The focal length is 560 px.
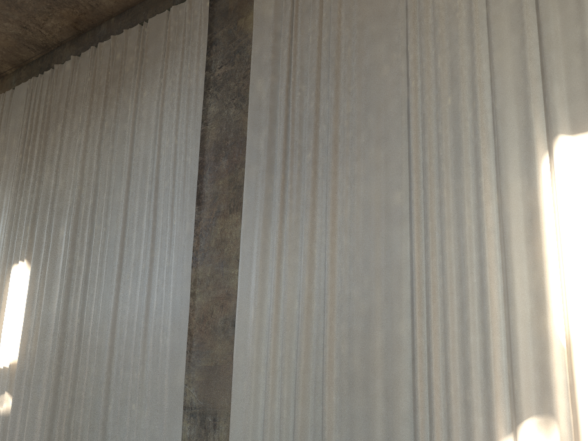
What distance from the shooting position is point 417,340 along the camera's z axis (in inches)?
240

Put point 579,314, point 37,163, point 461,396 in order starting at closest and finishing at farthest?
point 579,314 < point 461,396 < point 37,163

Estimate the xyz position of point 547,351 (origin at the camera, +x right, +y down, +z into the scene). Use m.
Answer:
(2.47, 1.27, 5.37)

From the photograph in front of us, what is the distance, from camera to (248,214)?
8.11 meters

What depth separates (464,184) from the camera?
642cm

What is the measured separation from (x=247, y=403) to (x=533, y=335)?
358cm

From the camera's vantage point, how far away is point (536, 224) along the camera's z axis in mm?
5838

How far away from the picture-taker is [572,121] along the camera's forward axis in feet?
19.8

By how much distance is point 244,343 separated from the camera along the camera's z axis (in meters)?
7.46

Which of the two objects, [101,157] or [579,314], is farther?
[101,157]

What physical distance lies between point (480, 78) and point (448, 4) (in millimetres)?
1215

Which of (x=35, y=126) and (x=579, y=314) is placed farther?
(x=35, y=126)

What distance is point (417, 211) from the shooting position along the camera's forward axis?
6.63m

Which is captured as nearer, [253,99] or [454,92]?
[454,92]

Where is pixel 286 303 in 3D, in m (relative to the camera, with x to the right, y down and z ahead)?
(-0.10, 1.07, 7.23)

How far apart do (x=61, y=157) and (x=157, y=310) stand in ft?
14.9

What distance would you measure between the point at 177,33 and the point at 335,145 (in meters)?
4.38

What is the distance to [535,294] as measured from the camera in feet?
18.5

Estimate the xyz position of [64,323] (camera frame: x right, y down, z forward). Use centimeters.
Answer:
(-399, 178, 972)

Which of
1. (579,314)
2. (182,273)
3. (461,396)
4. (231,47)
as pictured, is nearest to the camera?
(579,314)

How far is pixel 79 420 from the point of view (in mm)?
8789

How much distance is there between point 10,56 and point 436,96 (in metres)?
10.4

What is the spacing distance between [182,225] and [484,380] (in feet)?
16.8
